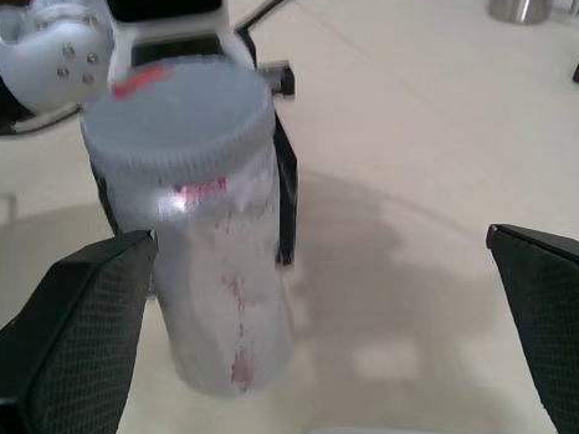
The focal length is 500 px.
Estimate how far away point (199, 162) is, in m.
0.11
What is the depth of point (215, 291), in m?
0.13
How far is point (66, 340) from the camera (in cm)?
6.4
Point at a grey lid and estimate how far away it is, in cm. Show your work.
Position in the image: (188, 126)
Edges: (82, 129), (274, 114)
Apparent span = sqrt((274 - 82)**2 + (129 - 114)**2) = 193 px
Real span ~ 4.7 cm
Depth = focal length * real span / apparent span = 500 * 4.7 / 193 = 12.2 cm
